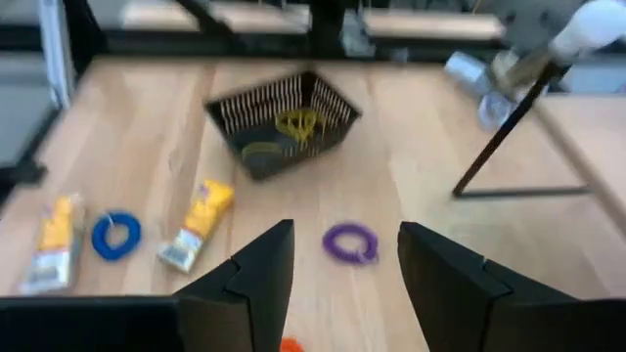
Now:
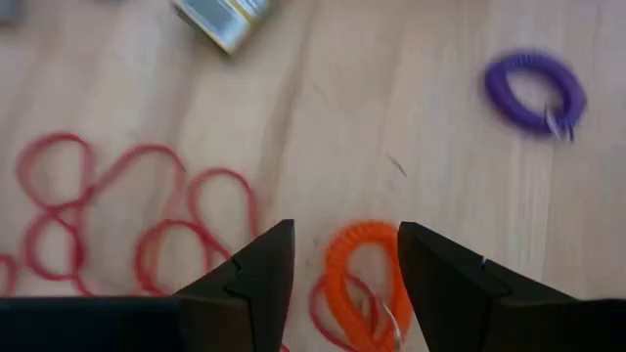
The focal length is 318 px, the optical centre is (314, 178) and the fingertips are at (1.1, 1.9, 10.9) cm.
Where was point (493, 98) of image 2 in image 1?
[331, 250]
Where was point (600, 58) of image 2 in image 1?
[381, 216]
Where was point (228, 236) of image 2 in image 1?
out of view
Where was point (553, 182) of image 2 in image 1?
[375, 287]
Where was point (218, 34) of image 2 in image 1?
[181, 264]
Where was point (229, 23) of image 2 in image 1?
[186, 257]
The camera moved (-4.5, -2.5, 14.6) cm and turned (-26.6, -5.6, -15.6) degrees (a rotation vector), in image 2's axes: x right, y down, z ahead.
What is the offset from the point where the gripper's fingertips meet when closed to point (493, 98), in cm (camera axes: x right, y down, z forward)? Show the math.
Match in image 1: (331, 250)
Lens distortion: small
With the camera's turn undone = (331, 250) rotated by (26.6, 5.6, 15.6) degrees = (363, 108)
Shift in x = 363 − 493 = -130 px
Pixels from centre = 363 − 314 = 49 px
Depth = (focal length × move right − pixels from centre × move ahead) ÷ shift = (318 × (-4.5) − 49 × 14.6) ÷ (-130) = (-1431 − 715.4) ÷ (-130) = -2146.4 ÷ (-130) = 16.5 cm
Right of the camera = (x − centre x) × depth ÷ focal length = (493 − 314) × 16.5 ÷ 318 = 9.3 cm
Down from the camera = (y − centre y) × depth ÷ focal length = (98 − 178) × 16.5 ÷ 318 = -4.2 cm
Offset = (right, down, depth) − fingertips = (9.3, -4.2, 16.5) − (1.1, 1.9, 10.9) = (8.2, -6.1, 5.6) cm
Would closing now pinch that exact spot? no
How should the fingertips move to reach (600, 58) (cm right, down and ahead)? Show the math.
Match in image 1: (381, 216)
Lens distortion: small
With the camera's turn undone = (381, 216) rotated by (26.6, 5.6, 15.6) degrees = (425, 88)
Shift in x = 425 − 600 = -175 px
Pixels from centre = 425 − 314 = 111 px
Depth = (focal length × move right − pixels from centre × move ahead) ÷ shift = (318 × (-4.5) − 111 × 14.6) ÷ (-175) = (-1431 − 1620.6) ÷ (-175) = -3051.6 ÷ (-175) = 17.4 cm
Right of the camera ≈ 15.8 cm
Down from the camera ≈ -6.6 cm
Offset = (right, down, depth) − fingertips = (15.8, -6.6, 17.4) − (1.1, 1.9, 10.9) = (14.7, -8.5, 6.5) cm
Would closing now pinch that exact spot? no
